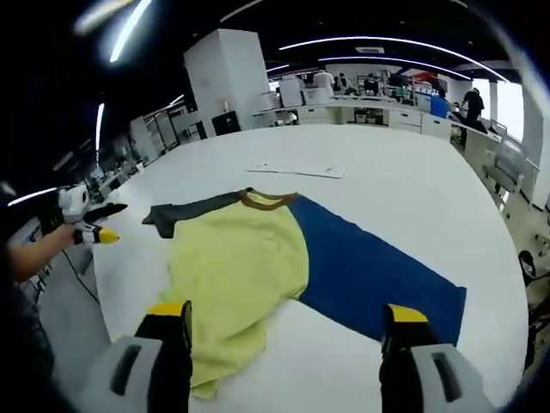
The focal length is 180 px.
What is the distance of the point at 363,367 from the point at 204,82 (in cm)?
351.3

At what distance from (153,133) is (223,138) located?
17.844 ft

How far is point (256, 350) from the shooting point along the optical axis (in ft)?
0.519

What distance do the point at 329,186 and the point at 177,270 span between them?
1.133 feet

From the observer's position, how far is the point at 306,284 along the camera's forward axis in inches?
8.27

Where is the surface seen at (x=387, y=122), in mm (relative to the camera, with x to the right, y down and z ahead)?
(2613, -2480, 3539)

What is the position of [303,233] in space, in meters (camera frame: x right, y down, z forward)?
(0.032, 0.020, 0.280)

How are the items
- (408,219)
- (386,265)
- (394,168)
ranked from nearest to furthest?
(386,265)
(408,219)
(394,168)

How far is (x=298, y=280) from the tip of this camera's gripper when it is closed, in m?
0.091

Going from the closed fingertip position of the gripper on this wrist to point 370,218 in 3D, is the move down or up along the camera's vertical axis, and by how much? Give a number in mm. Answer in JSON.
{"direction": "up", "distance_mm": 59}

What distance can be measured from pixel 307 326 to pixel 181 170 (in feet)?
2.808

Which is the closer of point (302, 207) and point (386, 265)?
point (386, 265)

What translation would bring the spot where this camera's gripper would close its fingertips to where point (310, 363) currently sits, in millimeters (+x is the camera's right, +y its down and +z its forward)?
(16, 88, 13)

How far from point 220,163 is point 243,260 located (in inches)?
20.68

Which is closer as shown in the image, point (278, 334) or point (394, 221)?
point (278, 334)

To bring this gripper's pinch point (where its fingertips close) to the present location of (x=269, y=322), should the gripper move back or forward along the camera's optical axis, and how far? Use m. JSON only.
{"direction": "forward", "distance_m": 0.057}

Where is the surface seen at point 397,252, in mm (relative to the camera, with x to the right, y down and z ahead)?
(160, 44, 217)

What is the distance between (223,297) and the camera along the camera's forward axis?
21.6 centimetres

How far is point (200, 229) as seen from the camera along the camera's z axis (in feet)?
1.118

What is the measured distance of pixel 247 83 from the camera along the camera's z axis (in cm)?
229.0

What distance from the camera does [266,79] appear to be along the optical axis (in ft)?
8.505

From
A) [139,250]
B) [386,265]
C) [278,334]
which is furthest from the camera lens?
[139,250]

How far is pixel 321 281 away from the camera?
20.9 cm

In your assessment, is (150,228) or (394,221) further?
(150,228)

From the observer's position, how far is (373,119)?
12.163ft

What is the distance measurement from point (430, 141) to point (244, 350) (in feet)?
3.060

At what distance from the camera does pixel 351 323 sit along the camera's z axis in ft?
0.538
